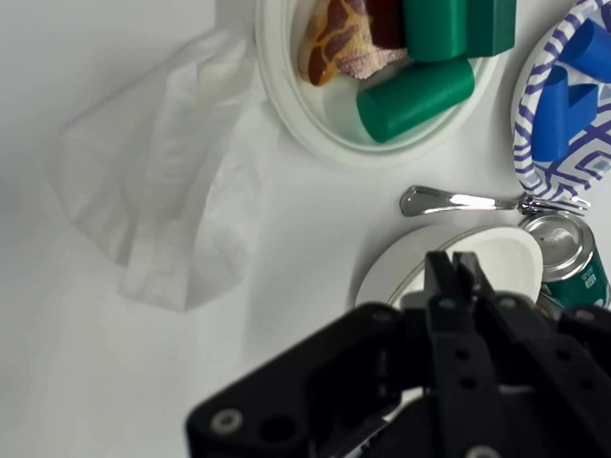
In a horizontally flipped print of this photo, which half, left or right, should you tell a friend to check for the part of the patterned bowl located at (554, 180)?
=> left
In a selfie-style mirrored version of this photo, is the napkin located at (158, 175) on the left side?
=> no
